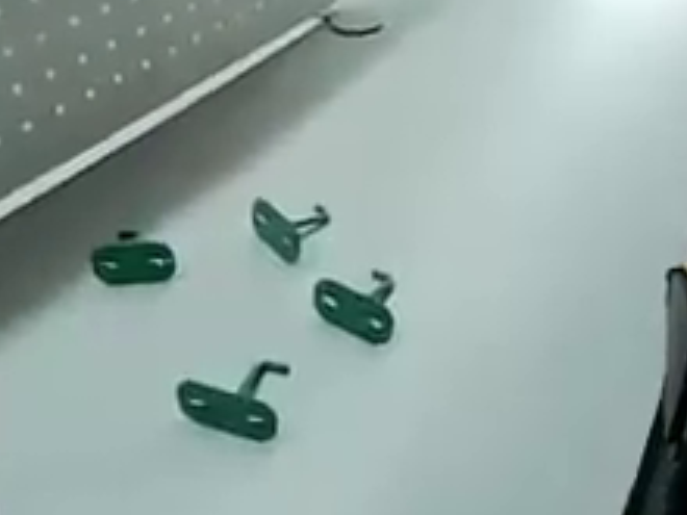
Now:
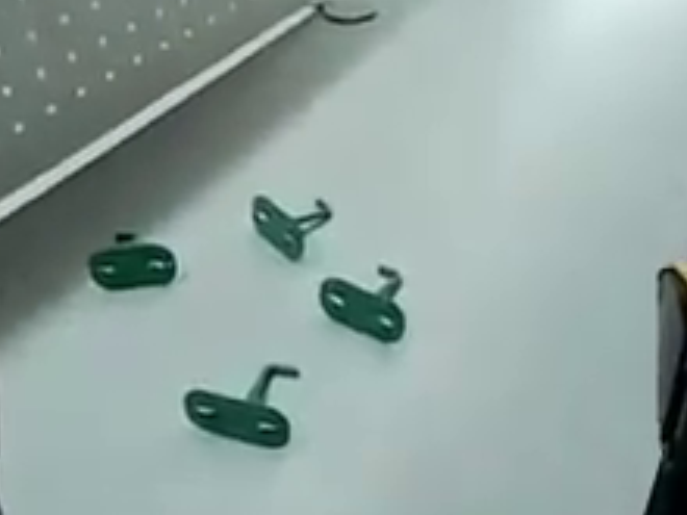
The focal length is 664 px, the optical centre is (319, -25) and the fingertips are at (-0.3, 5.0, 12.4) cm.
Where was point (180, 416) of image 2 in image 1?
[172, 407]
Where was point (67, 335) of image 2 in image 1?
[69, 325]
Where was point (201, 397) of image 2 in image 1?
[193, 389]
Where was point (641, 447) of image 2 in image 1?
[624, 454]
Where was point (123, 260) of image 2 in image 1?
[125, 256]
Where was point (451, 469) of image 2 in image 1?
[435, 468]
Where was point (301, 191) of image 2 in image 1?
[300, 196]
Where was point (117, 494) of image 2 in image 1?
[109, 481]
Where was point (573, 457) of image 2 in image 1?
[555, 460]
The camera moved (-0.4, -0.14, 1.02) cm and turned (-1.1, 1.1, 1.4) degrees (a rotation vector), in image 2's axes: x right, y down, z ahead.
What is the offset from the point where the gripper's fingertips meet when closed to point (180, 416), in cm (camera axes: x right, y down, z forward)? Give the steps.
Match in image 1: (172, 407)
Lens distortion: significant, but it mostly cancels in the depth
Corrected for the turn = (172, 407) rotated by (1.1, -1.1, -1.4) degrees = (171, 394)
Shift in y = 394 - 416 = -22 px
Pixels from centre = 394 - (-25) = 419 px
Depth = (focal length × move down - pixels from centre × move ahead) / shift = (664 × (-0.14) - 419 × 1.02) / (-22) = (-92.96 - 427.38) / (-22) = -520.34 / (-22) = 23.7 cm
Right of the camera ≈ -6.0 cm
Down from the camera ≈ 19.2 cm
From the fingertips = (right, down, depth) - fingertips = (-6.0, 19.2, 23.7) - (-0.3, 5.0, 12.4) = (-5.7, 14.2, 11.3) cm
Between the fingers? no
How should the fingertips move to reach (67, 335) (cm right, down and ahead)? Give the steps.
Match in image 1: (69, 325)
Lens distortion: too large to triangulate
Depth by eye ≈ 27.0 cm
Right of the camera ≈ -12.2 cm
Down from the camera ≈ 17.4 cm
From the fingertips = (right, down, depth) - fingertips = (-12.2, 17.4, 27.0) - (-0.3, 5.0, 12.4) = (-11.9, 12.4, 14.6) cm
Between the fingers? no
